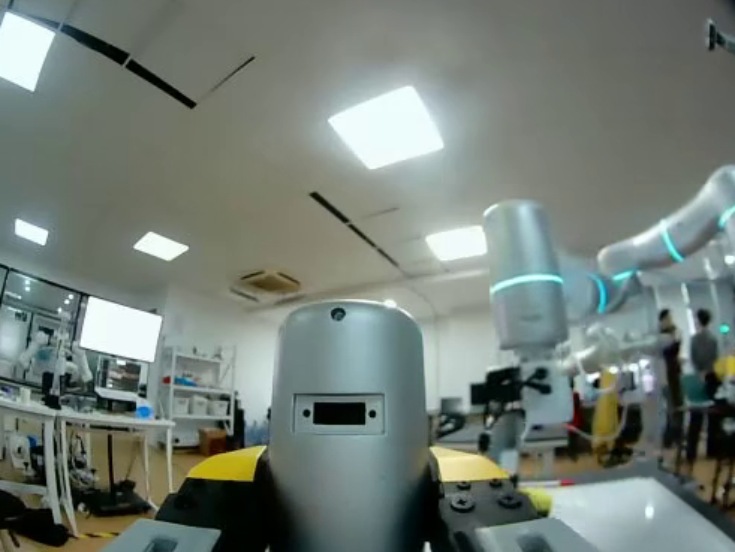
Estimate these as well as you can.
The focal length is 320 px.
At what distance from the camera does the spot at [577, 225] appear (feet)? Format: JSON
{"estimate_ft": 9.6}
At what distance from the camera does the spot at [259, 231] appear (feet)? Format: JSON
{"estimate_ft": 10.6}
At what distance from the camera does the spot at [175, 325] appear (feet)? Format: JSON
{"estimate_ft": 13.7}
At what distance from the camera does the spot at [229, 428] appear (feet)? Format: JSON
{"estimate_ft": 13.7}
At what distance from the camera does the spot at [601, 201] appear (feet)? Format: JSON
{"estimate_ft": 8.1}
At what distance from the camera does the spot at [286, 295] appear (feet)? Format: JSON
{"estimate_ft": 16.4}
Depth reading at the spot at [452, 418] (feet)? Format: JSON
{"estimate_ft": 13.3}
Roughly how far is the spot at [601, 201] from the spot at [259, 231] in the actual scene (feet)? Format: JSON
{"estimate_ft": 11.6}
